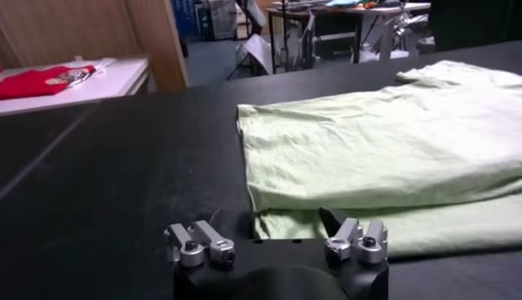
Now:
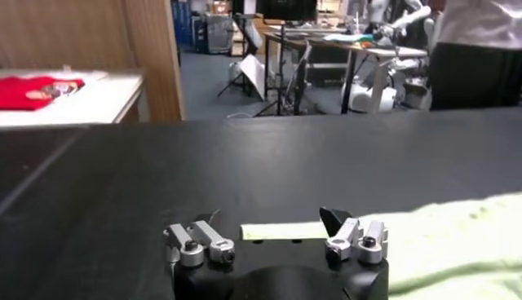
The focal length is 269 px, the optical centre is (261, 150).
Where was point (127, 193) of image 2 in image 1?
[137, 143]
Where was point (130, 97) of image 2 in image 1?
[139, 77]
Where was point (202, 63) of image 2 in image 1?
[209, 50]
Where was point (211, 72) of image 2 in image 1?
[219, 57]
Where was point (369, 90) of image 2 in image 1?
[378, 53]
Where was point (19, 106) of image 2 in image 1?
[40, 91]
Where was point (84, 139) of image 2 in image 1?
[98, 110]
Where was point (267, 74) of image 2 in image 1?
[274, 52]
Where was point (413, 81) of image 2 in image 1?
[427, 41]
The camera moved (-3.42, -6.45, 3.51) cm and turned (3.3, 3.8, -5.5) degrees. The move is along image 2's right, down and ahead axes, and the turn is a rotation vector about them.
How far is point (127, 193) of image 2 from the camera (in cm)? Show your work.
In image 1: (137, 143)
Lens distortion: small
Without the rotation = (137, 143) rotated by (-3.3, -3.8, 5.5) degrees = (115, 145)
Parallax in y = 145 − 193 = -48 px
Pixels from centre = 145 − 150 = -5 px
Depth = (focal length × move down − pixels from centre × move ahead) ÷ parallax = (269 × (-6.45) − (-5) × 3.51) ÷ (-48) = (-1735.05 − (-17.55)) ÷ (-48) = -1717.5 ÷ (-48) = 35.8 cm
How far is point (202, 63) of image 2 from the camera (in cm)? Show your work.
In image 1: (209, 50)
Lens distortion: small
Without the rotation = (209, 50) rotated by (-3.3, -3.8, 5.5) degrees = (201, 61)
Parallax in y = 61 − 63 = -2 px, too small to triangulate
Depth by eye ≈ 522.8 cm
